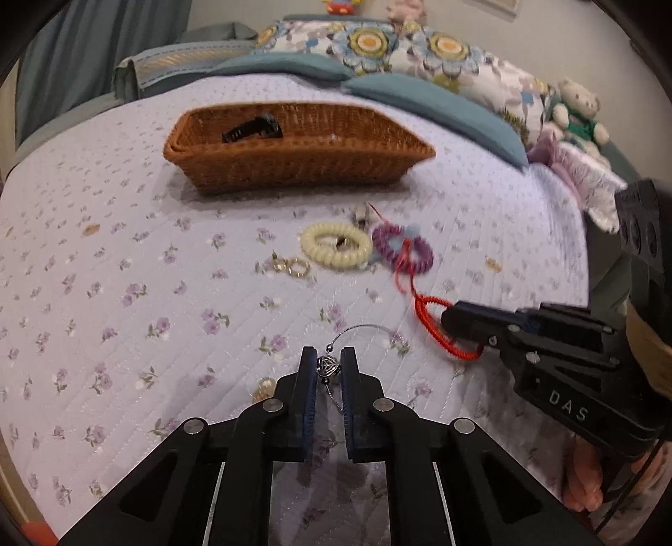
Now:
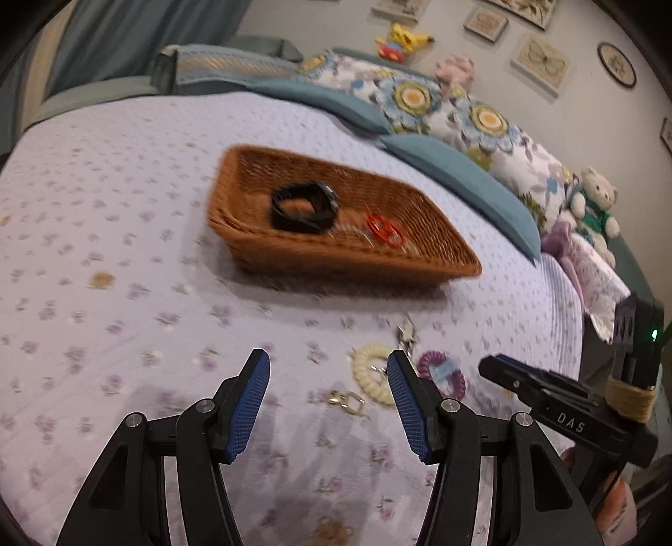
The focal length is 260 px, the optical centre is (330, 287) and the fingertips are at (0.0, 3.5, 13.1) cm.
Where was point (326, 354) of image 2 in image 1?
[274, 235]
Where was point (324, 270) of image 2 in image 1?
[273, 175]
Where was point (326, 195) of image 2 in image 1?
[268, 121]
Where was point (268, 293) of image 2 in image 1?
[225, 204]
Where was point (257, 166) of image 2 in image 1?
[212, 122]
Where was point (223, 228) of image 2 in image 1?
[171, 155]
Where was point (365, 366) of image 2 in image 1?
[313, 239]
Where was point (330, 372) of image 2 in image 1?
[277, 246]
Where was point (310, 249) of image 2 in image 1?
[246, 149]
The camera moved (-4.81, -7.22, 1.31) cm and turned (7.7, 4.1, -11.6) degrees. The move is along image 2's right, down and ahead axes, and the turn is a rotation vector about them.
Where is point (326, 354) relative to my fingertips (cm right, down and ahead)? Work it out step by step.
In image 1: (274, 235)
Lens distortion: small
With the camera's turn undone = (274, 235) rotated by (-7.7, -4.1, 11.6) degrees = (264, 258)
Shift in y = 258 - 354 = -96 px
Pixels from centre = 258 - 287 = -29 px
Depth = (focal length * move down - pixels from centre * move ahead) / shift = (260 * (-7.22) - (-29) * 1.31) / (-96) = (-1877.2 - (-37.99)) / (-96) = -1839.21 / (-96) = 19.2 cm
Right of the camera = (x - centre x) * depth / focal length = (326 - 330) * 19.2 / 260 = -0.3 cm
Down from the camera = (y - centre y) * depth / focal length = (354 - 287) * 19.2 / 260 = 4.9 cm
Offset = (right, down, depth) - fingertips = (-0.3, 4.9, 19.2) - (0.0, 3.5, 13.1) = (-0.3, 1.4, 6.1) cm
Between the fingers? no
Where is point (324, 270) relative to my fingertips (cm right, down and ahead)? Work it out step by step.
In image 1: (273, 175)
Lens distortion: too large to triangulate
Depth ≈ 22.4 cm
Right of the camera = (x - centre x) * depth / focal length = (324 - 330) * 22.4 / 260 = -0.5 cm
Down from the camera = (y - centre y) * depth / focal length = (270 - 287) * 22.4 / 260 = -1.5 cm
Offset = (right, down, depth) - fingertips = (-0.5, -1.5, 22.4) - (0.0, 3.5, 13.1) = (-0.5, -5.0, 9.3) cm
Between the fingers? no
